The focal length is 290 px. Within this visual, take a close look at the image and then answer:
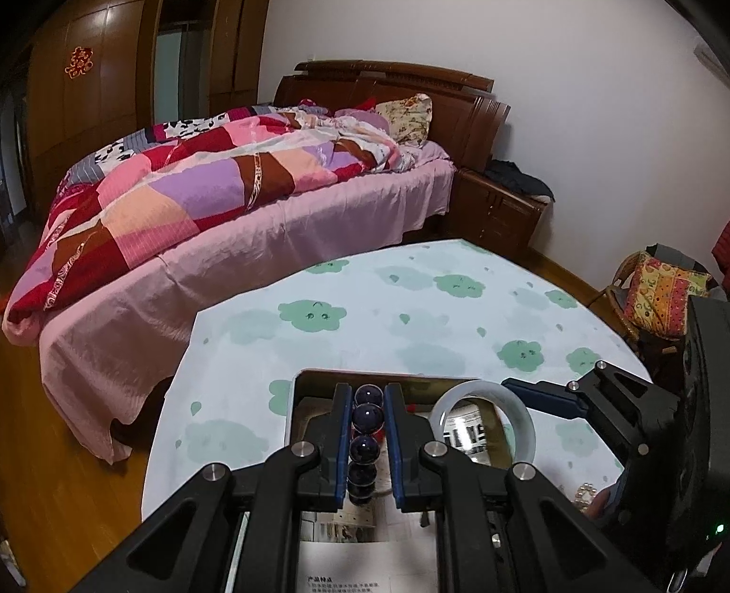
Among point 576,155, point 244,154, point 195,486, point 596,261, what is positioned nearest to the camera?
point 195,486

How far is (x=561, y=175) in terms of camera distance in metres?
1.373

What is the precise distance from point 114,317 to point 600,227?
224.0cm

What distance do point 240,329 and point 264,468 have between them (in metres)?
0.214

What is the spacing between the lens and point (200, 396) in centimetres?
20.1

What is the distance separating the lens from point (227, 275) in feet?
2.267

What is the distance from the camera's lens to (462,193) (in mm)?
1514

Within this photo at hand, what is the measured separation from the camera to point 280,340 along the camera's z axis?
0.257 meters

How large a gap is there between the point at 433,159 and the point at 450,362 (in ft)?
4.921

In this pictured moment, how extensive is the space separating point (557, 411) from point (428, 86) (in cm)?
197.6

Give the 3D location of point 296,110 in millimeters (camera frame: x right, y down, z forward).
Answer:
(-441, -1223, 1587)

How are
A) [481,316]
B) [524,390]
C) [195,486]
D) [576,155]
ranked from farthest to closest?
[576,155] → [481,316] → [524,390] → [195,486]

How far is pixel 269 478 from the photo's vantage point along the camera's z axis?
6.3 centimetres

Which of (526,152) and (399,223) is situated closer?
(399,223)

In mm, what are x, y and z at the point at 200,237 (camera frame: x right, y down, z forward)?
(-410, -154, 638)

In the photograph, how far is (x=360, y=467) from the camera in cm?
11.1

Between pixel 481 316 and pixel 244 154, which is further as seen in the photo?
pixel 244 154

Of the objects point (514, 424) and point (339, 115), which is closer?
point (514, 424)

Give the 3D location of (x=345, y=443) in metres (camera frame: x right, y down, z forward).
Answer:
(-0.006, 0.045, 0.081)

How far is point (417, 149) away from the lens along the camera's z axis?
1.444 m

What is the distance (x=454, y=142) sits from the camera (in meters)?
1.505

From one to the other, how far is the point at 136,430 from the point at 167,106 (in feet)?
11.857

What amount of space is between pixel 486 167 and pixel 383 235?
34.01 inches
